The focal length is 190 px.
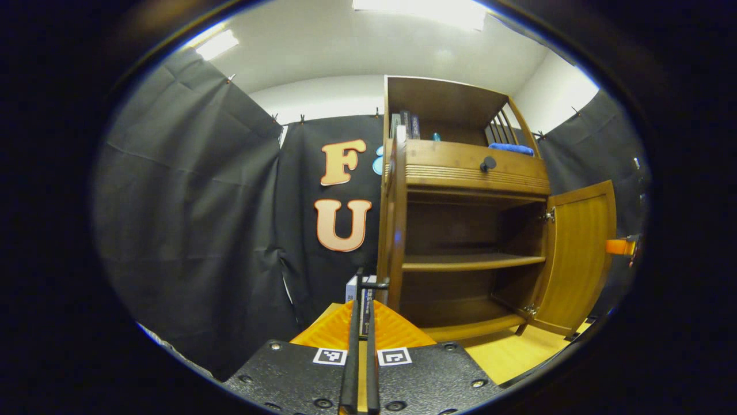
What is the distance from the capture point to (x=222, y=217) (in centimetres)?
64.2

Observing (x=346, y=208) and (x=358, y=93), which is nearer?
(x=346, y=208)

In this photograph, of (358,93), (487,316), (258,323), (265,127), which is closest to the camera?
(487,316)

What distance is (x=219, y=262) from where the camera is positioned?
58.3cm

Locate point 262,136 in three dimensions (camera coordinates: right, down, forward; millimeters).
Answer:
(-657, -526, 941)

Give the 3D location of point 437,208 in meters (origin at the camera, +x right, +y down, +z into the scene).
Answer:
(0.309, -0.005, 0.759)

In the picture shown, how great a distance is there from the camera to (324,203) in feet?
3.377

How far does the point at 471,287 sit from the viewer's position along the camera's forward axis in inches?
28.35

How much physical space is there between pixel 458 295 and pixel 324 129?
1380mm

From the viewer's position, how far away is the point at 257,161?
2.977ft

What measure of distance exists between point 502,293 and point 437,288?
0.333 meters

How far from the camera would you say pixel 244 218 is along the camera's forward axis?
0.786 meters

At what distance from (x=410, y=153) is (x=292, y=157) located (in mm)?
917

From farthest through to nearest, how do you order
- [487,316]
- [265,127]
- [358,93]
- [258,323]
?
[358,93] > [265,127] > [258,323] > [487,316]

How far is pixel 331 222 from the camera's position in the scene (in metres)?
1.012

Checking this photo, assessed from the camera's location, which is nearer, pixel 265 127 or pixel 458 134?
pixel 458 134

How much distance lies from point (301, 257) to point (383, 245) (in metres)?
0.762

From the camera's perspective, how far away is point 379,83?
5.766 ft

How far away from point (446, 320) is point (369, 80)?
2.644m

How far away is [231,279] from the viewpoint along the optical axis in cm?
63.3

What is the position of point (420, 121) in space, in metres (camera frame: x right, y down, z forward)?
(0.292, -0.542, 0.865)

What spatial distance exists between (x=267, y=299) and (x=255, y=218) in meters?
0.517

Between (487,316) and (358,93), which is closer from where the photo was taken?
(487,316)
